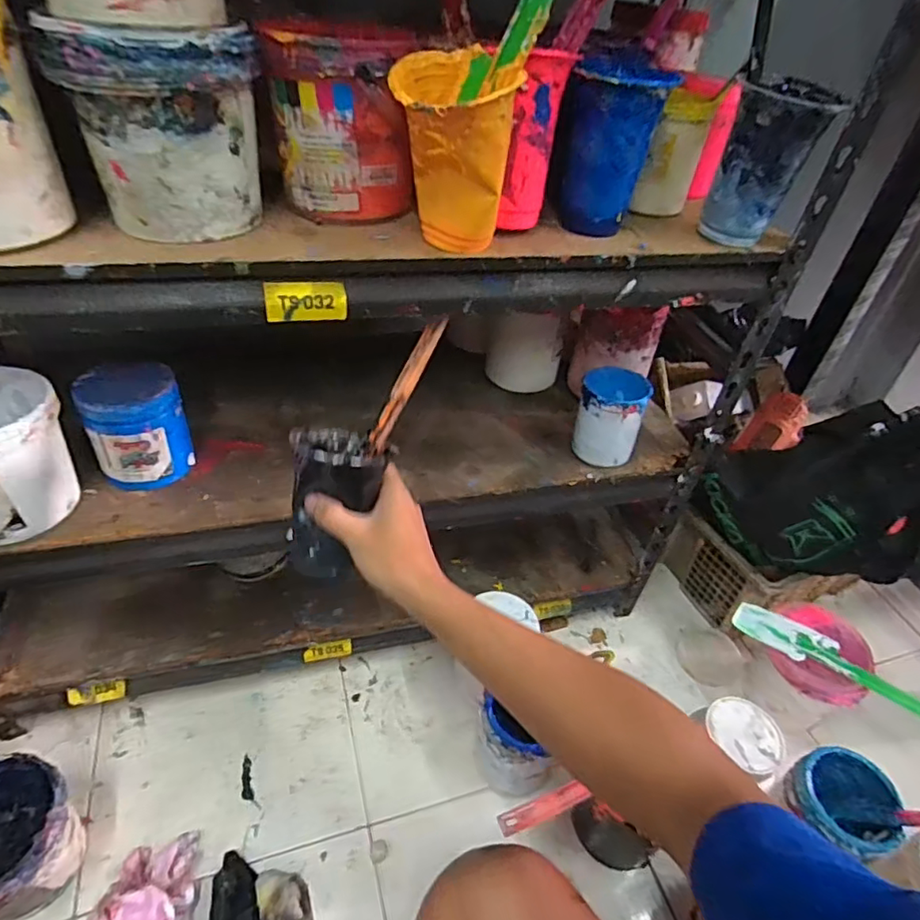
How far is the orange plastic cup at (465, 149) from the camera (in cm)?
40.9
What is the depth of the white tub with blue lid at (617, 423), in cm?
67.4
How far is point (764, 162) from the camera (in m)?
0.450
